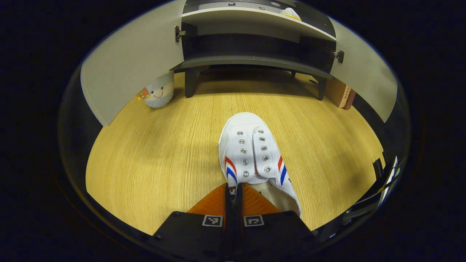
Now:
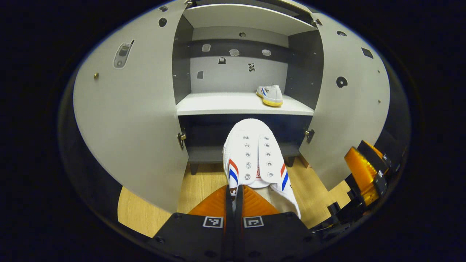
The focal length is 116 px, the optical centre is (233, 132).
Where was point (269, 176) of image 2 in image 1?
moved
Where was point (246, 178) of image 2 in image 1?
moved
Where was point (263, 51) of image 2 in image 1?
out of view
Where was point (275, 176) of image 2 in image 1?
moved
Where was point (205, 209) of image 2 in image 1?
on the gripper
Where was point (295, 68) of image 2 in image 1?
out of view
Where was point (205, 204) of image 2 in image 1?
on the gripper
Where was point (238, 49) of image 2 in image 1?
out of view
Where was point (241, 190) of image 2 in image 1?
on the gripper
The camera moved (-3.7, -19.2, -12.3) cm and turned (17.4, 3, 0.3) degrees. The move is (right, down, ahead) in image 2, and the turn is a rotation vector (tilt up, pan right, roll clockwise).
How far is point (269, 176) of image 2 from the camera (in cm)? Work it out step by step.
Same point in image 1: it moved, so can't triangulate
Estimated depth ~ 13.4 cm
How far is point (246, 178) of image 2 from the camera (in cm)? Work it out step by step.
Same point in image 1: it moved, so can't triangulate
Estimated depth ~ 13.4 cm
